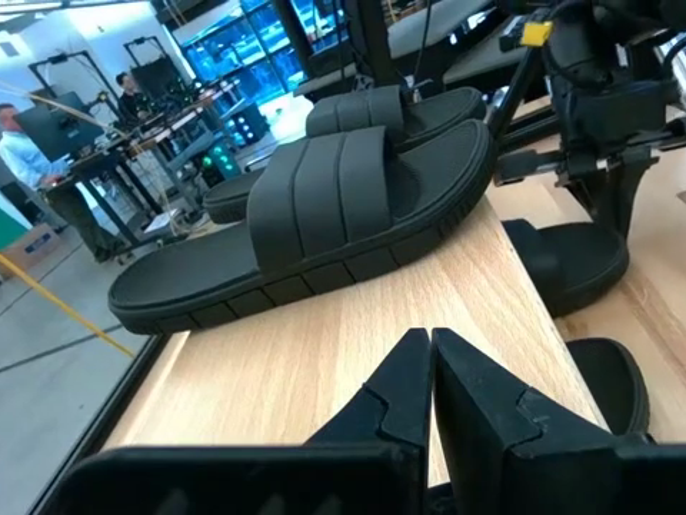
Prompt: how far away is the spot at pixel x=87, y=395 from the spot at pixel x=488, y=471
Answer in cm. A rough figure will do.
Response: It's about 287 centimetres.

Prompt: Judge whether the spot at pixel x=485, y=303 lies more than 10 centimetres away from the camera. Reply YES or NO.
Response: YES

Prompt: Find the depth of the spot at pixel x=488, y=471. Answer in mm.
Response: The depth is 64 millimetres.

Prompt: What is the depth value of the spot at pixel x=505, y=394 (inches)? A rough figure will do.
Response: Approximately 3 inches.

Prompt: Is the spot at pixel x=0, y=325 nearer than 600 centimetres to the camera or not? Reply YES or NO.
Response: YES

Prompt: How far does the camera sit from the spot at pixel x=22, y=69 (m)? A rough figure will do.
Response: Looks like 4.39 metres.

